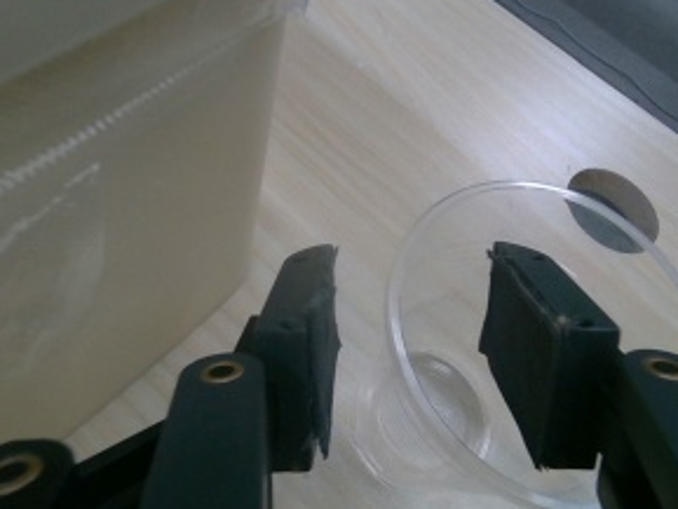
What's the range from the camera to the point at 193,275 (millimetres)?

147 mm

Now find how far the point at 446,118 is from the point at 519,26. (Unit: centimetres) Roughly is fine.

10 cm

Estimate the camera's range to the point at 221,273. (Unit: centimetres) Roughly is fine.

16 cm

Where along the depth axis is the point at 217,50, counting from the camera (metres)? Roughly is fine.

0.08 m

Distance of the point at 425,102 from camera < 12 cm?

No

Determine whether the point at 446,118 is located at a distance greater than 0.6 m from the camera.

No

